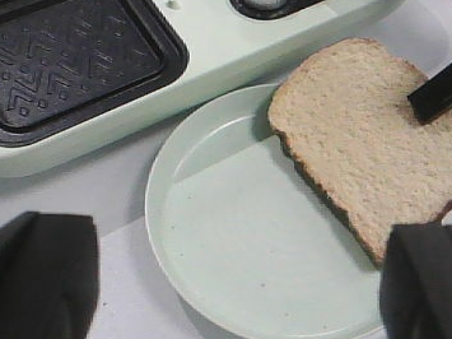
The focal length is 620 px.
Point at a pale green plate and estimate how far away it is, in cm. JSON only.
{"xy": [250, 246], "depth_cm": 38.4}
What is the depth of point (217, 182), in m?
0.410
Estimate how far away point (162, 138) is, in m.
0.438
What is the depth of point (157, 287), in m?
0.373
